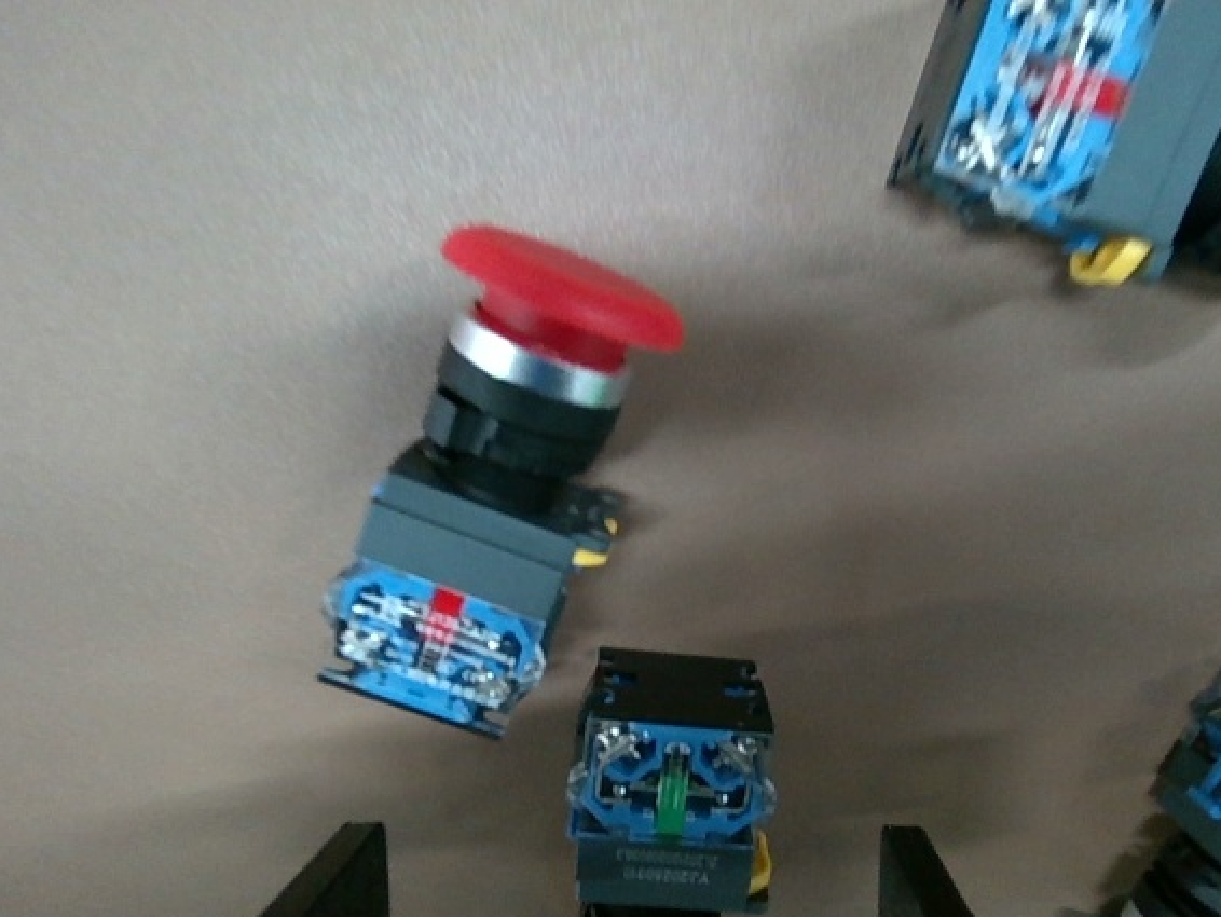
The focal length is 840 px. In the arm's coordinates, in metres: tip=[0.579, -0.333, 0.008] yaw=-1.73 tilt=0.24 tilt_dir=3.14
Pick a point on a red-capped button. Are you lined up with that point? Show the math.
Red-capped button: pixel (574, 311)
Spot straight below the gripper: (635, 843)
Error right in the image ≈ -0.004 m
Error up in the image ≈ 0.103 m
Image right, in the arm's axes = (cos(yaw), sin(yaw)) = (cos(-1.73), sin(-1.73)) = (-0.159, -0.987)
Image up, in the arm's axes = (-sin(yaw), cos(yaw)) = (0.987, -0.159)
Move = error right × image right + error up × image up = -0.004 × (-0.159, -0.987) + 0.103 × (0.987, -0.159) = (0.102, -0.012) m
New position = tip + move = (0.579, -0.333) + (0.102, -0.012) = (0.681, -0.345) m
Distance to move = √(0.102² + (-0.012)²) = 0.103 m
Lined up (within 0.02 m)? 0.103 ≥ 0.02, so no
